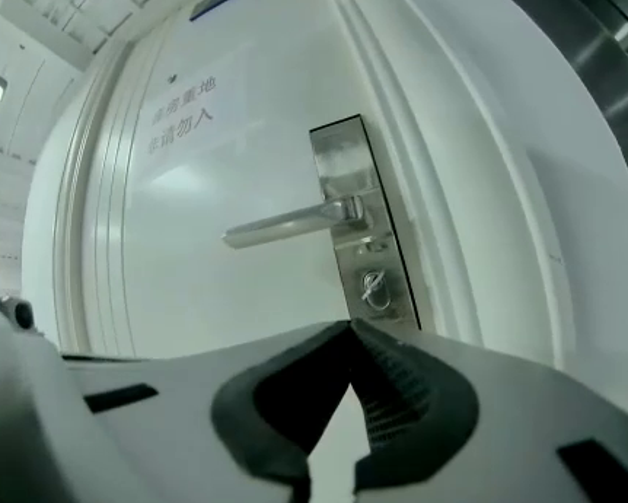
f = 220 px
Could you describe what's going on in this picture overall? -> A dark-tipped gripper is held in front of a closed white door with a silver lever handle mounted on a metal plate. A sign with Chinese writing is on the door, and pale walls and a white ceiling are visible around it.
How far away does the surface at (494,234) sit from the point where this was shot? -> around 0.146 meters
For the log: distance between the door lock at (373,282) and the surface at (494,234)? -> around 0.121 meters
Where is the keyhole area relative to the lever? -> It is below the lever, on the same metal plate.
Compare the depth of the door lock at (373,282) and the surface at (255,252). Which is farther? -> the surface at (255,252)
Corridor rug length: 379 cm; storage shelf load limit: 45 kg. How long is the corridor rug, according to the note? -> 379 cm
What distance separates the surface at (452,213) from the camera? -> around 0.167 meters
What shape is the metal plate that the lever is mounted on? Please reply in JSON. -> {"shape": "rectangle"}
